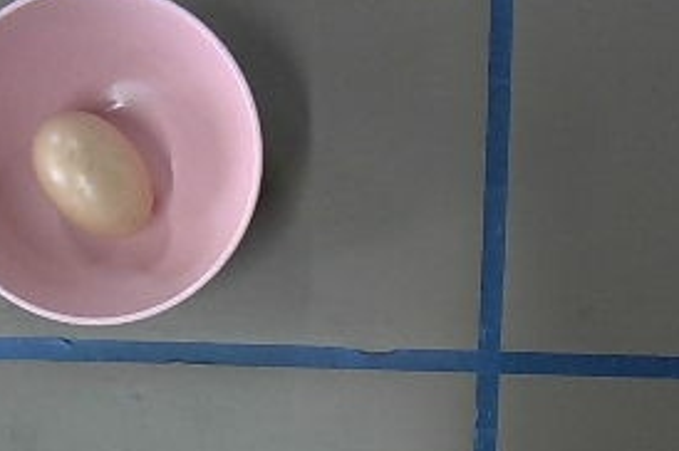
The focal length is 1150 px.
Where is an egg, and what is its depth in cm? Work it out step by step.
Location: (90, 169)
Edges: (42, 123), (142, 223)
Size in pixels = sqrt((142 - 42)**2 + (223 - 123)**2) = 141 px
Physical size ~ 5.9 cm
Distance = focal length * physical size / size in pixels = 1150 * 5.9 / 141 = 48.1 cm
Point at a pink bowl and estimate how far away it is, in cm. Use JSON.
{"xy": [105, 48], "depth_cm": 48.1}
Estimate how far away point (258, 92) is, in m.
0.503
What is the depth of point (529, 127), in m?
0.496
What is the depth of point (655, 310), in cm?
49.9
